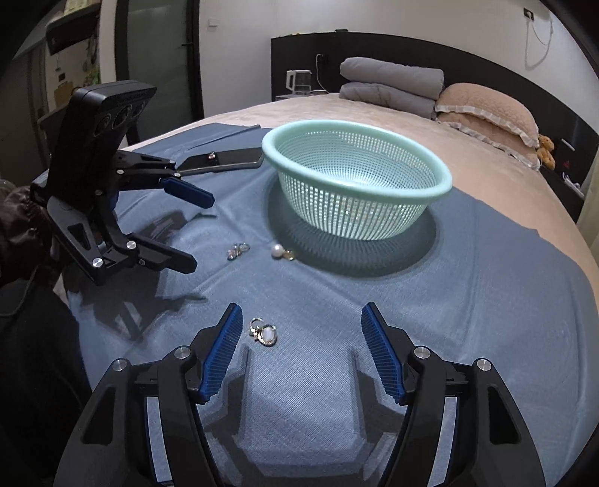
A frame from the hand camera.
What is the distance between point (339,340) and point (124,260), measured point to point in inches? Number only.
6.2
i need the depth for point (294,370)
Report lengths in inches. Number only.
5.5
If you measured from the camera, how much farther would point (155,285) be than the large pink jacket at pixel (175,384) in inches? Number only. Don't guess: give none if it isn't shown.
none
